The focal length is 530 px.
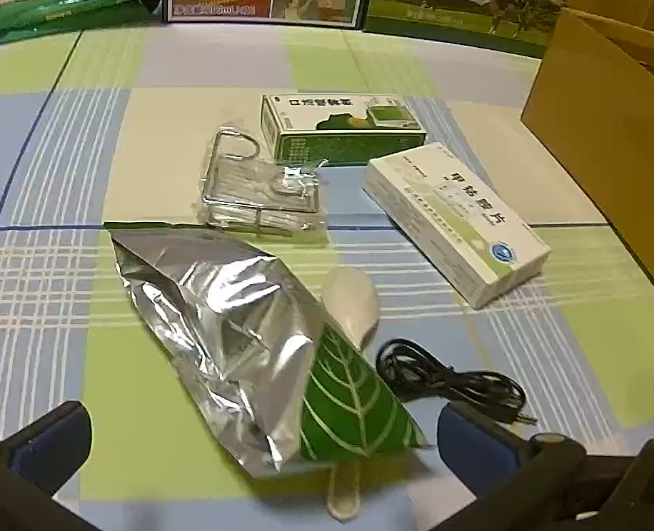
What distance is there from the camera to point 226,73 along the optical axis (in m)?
0.46

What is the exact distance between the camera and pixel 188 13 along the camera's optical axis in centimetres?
51.4

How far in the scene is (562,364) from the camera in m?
0.30

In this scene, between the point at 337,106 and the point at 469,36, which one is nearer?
the point at 337,106

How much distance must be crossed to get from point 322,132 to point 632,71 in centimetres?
25.7

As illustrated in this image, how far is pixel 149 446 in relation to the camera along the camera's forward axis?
0.22 m

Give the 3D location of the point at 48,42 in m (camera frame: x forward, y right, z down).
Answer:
(0.458, -0.278, -0.232)

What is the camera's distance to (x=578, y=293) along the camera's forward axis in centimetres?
35.0

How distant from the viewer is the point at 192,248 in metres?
0.26

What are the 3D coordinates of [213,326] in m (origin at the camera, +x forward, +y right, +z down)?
(0.231, -0.050, 0.027)

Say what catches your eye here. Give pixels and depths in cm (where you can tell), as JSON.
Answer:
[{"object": "shiny foil bag", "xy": [242, 342], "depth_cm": 22.2}, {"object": "wire rack", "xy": [263, 193]}, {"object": "white box", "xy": [460, 225], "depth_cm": 33.3}, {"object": "green box", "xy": [342, 132], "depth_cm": 37.0}, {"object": "white spoon", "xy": [353, 300], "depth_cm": 29.0}, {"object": "black cable", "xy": [449, 385]}]

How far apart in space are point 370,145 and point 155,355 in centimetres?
21.9

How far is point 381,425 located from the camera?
0.21 metres

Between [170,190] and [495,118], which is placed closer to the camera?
[170,190]

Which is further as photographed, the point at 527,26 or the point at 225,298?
the point at 527,26

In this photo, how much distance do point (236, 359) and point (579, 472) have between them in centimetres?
15.9

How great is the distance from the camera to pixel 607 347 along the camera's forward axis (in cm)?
31.9

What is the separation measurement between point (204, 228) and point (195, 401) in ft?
0.43
